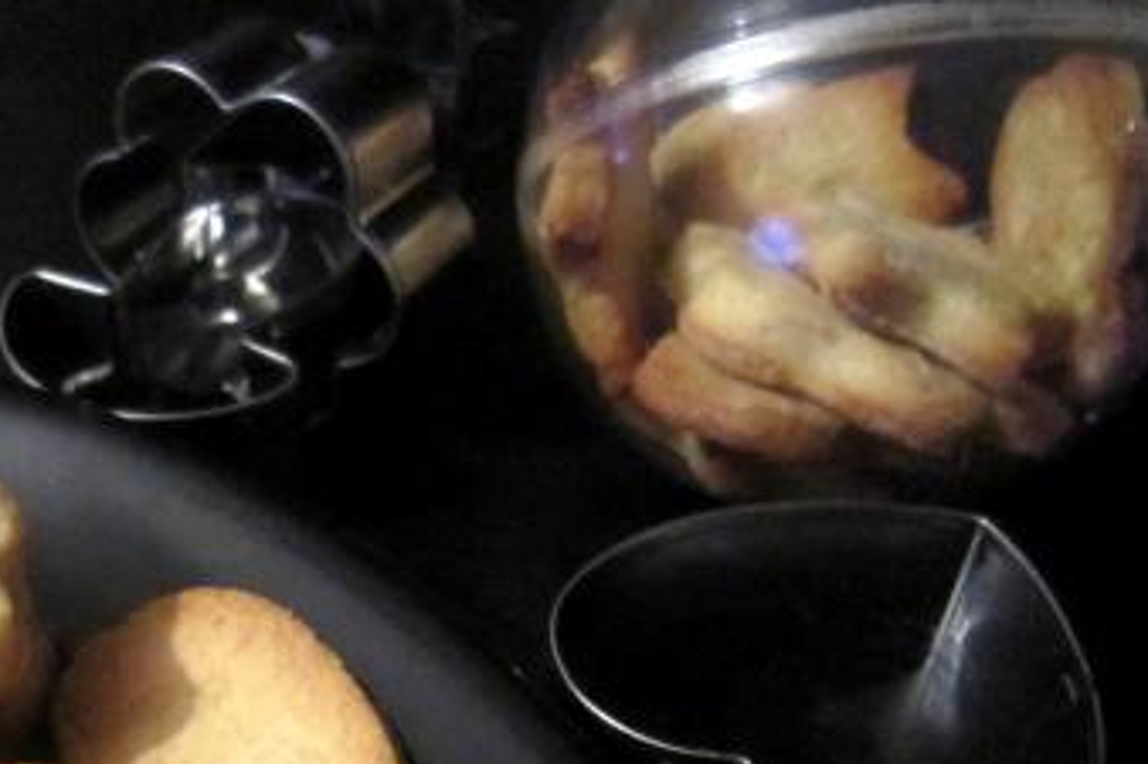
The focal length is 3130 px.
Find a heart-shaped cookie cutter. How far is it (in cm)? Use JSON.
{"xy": [850, 680], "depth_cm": 32.3}
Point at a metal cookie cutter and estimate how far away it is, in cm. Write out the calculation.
Pixel: (242, 232)
Opposite edges: (42, 388), (422, 83)
Apparent size = √((422 − 42)² + (388 − 83)²) = 487 px
Physical size ≈ 5.6 cm
Distance from the camera = focal length × physical size ÷ apparent size = 3130 × 5.6 ÷ 487 = 36.0 cm
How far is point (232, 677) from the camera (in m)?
0.292
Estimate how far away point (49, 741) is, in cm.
29.6
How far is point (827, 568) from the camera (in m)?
0.322
